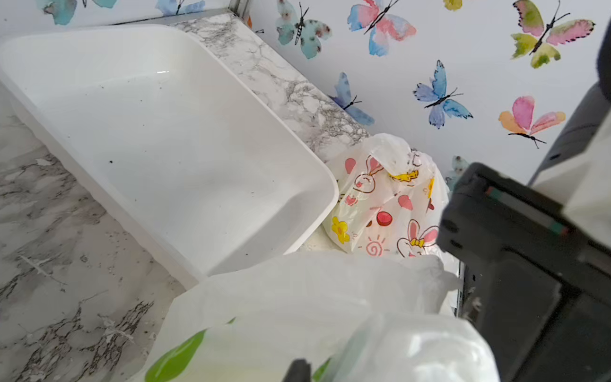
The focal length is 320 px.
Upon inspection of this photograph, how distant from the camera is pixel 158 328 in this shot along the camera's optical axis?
0.326m

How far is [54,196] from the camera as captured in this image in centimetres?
35.5

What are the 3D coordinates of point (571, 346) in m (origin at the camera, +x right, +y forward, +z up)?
(0.082, 0.089, -0.045)

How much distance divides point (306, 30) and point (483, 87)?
1.442 feet

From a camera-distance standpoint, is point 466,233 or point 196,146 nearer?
point 466,233

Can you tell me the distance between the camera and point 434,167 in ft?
1.568

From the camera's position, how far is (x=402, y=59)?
72.2 cm

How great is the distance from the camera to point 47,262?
0.319m

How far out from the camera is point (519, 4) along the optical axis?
0.577 m

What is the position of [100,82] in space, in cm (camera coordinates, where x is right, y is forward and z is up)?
(-26.9, 45.5, 13.4)

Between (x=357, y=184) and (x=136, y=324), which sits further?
(x=357, y=184)

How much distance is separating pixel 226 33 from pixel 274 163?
1.118 feet

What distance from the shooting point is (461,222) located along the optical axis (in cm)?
11.7

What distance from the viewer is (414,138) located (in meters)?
0.798

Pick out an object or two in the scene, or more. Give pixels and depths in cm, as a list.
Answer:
- doodle bag (381, 203): 47.3 cm
- white tray (127, 124): 44.4 cm

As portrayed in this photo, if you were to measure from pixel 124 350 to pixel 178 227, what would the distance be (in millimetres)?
128

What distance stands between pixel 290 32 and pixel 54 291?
2.320ft

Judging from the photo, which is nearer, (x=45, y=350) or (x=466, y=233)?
(x=466, y=233)
